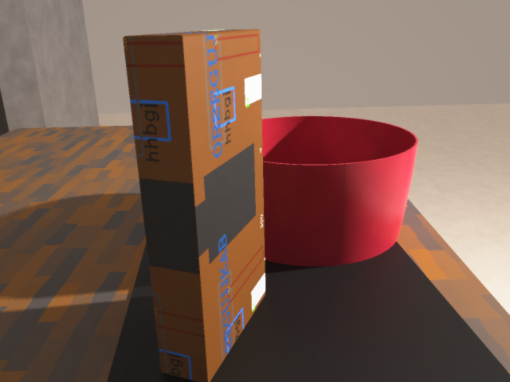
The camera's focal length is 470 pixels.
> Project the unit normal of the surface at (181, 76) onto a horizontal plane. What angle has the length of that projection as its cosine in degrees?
0°
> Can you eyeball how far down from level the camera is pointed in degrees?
20°
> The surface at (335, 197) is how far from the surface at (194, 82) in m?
0.174 metres
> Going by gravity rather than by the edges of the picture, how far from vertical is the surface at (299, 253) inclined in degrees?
8°
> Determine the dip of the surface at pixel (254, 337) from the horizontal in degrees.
0°
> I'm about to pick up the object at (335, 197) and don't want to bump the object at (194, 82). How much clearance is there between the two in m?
0.040 metres
